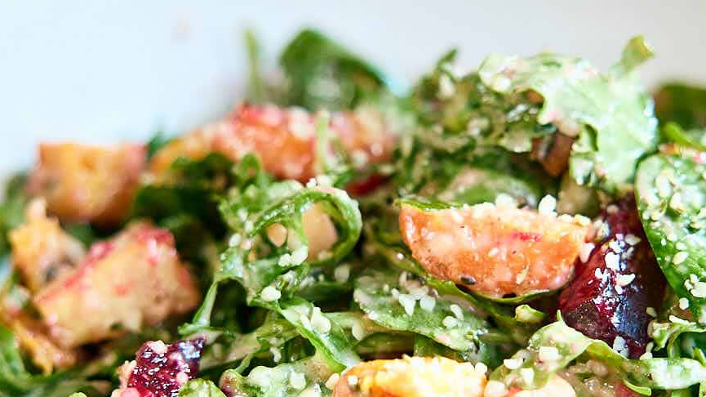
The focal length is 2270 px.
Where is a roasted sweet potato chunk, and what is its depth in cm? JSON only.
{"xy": [119, 289], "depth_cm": 42.4}
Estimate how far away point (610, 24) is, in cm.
51.1
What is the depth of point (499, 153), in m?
0.429
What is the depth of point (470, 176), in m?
0.427
